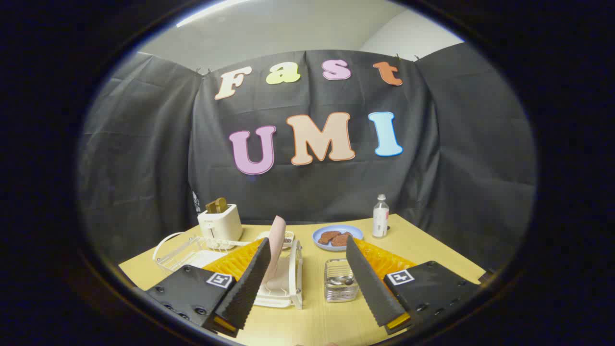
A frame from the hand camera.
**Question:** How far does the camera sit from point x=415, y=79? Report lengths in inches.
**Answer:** It's 29.2 inches away.

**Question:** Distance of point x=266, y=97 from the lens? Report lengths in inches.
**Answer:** It's 32.4 inches away.

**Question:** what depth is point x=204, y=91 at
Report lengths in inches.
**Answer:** Somewhere near 30.3 inches.

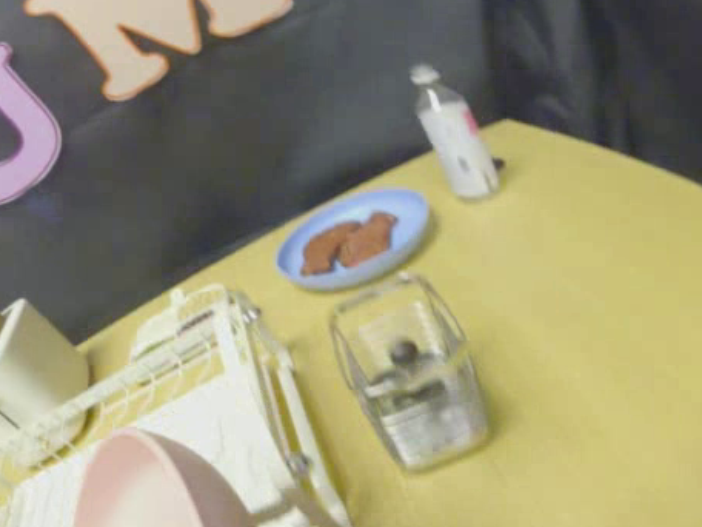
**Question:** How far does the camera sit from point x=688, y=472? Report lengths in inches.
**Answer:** It's 8.9 inches away.

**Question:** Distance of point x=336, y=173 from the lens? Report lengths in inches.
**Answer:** It's 33.8 inches away.

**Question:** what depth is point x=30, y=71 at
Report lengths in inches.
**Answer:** Somewhere near 25.8 inches.

